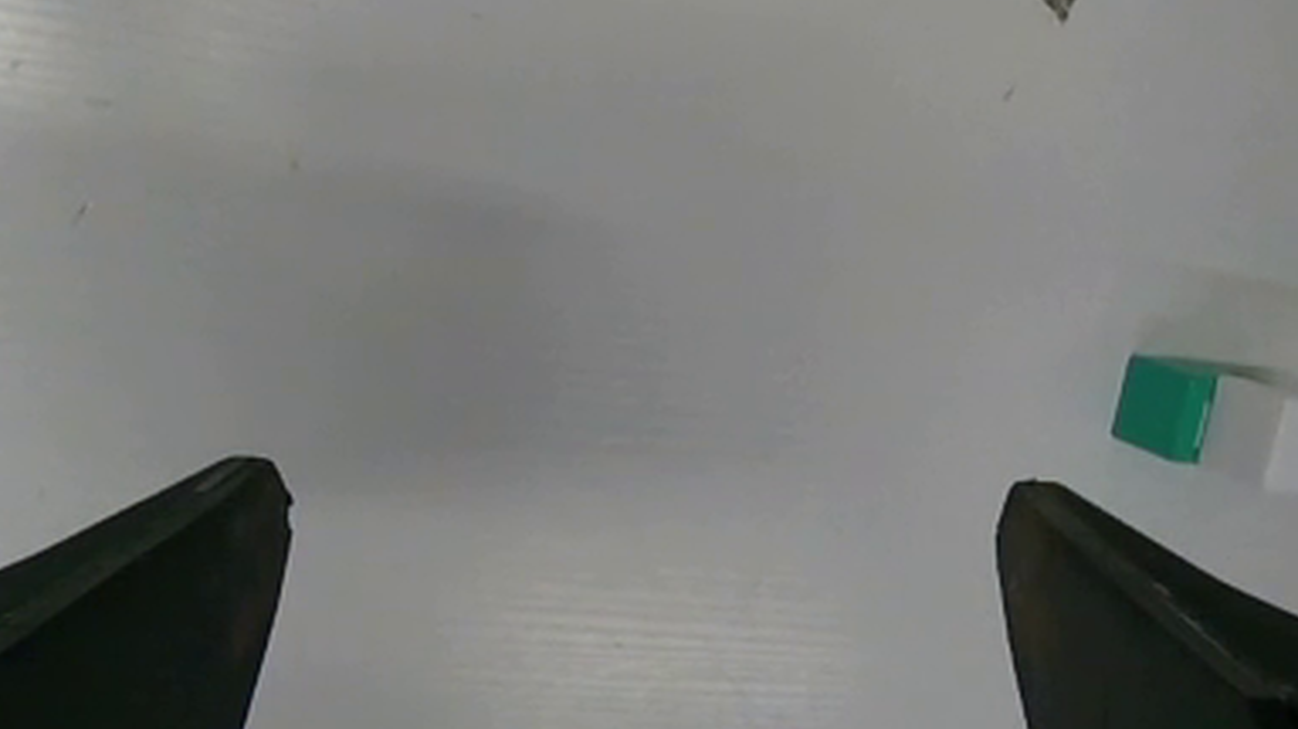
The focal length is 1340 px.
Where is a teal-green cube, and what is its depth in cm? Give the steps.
Location: (1167, 398)
Edge pixels: (1153, 452), (1176, 360)
Size in the image = sqrt((1176 - 1153)^2 + (452 - 360)^2) = 95 px
Physical size: about 3.1 cm
Distance = focal length * physical size / size in the image = 1340 * 3.1 / 95 = 43.7 cm
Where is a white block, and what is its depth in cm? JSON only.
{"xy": [1286, 439], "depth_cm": 40.6}
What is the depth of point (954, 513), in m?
0.435
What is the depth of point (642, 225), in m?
0.368
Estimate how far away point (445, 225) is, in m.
0.347
